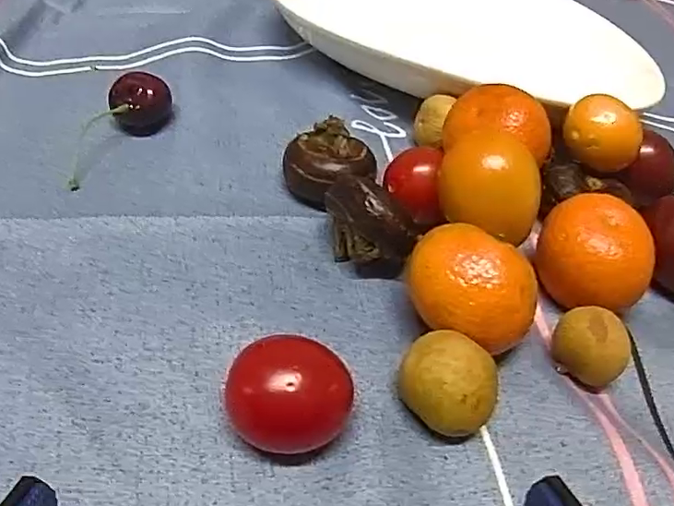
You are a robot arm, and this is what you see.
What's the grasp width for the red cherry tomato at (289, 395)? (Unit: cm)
approx. 3.3cm

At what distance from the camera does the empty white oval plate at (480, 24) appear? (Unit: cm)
approx. 34.9cm

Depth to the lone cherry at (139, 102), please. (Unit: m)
approx. 0.230m

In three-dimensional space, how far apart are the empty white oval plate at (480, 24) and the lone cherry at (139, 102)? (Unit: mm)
approx. 263mm

